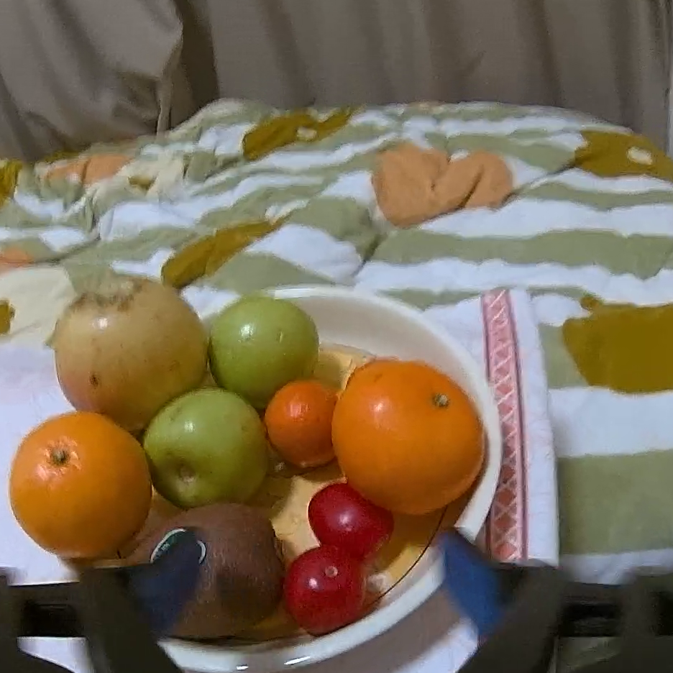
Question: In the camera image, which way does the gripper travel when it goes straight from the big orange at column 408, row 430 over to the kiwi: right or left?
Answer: Left.

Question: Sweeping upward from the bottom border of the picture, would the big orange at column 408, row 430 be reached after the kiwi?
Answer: Yes.

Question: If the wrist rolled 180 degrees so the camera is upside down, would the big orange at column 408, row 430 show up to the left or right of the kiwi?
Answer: Left.

